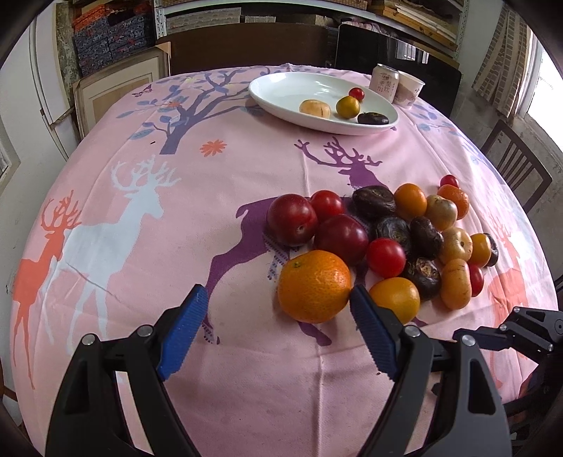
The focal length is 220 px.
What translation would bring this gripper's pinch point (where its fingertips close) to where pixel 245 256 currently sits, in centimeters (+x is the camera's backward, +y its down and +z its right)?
(-3.5, -1.5, -2.6)

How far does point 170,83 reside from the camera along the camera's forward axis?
15.71 inches

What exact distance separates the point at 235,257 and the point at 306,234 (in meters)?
0.057

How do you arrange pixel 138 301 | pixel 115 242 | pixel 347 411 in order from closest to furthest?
pixel 347 411, pixel 138 301, pixel 115 242

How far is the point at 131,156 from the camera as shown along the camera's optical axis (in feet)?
0.750

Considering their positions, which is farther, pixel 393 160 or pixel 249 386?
pixel 393 160

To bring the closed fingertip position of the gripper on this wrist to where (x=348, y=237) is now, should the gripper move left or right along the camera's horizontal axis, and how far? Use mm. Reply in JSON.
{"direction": "right", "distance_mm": 48}

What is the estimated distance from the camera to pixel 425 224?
153mm

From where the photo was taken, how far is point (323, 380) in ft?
0.375

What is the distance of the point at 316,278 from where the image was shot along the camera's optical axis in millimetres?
112

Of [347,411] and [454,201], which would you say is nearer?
[347,411]

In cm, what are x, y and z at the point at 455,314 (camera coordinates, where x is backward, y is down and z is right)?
(-13.5, 7.5, 16.0)

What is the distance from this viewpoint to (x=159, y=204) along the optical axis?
0.616 ft

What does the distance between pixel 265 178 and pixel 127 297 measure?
16.8 cm

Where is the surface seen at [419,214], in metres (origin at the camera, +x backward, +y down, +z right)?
(-0.177, -0.017, 0.136)

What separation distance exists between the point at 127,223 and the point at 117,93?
1.172 m

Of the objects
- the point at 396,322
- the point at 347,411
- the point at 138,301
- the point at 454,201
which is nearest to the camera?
the point at 396,322

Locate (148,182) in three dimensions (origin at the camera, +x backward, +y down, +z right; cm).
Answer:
(-20.3, -5.5, -14.3)

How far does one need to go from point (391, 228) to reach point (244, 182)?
142 millimetres

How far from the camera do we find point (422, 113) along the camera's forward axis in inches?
15.17

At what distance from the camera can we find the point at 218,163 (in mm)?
223

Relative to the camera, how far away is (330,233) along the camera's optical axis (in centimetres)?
14.6

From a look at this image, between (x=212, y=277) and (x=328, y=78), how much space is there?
0.451m

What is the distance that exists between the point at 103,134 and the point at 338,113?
16.14 inches

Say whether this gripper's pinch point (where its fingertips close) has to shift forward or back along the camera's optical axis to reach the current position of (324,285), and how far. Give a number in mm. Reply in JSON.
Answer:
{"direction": "back", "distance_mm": 19}

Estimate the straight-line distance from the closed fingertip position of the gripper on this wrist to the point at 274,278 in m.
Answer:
0.027

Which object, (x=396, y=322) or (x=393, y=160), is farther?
(x=393, y=160)
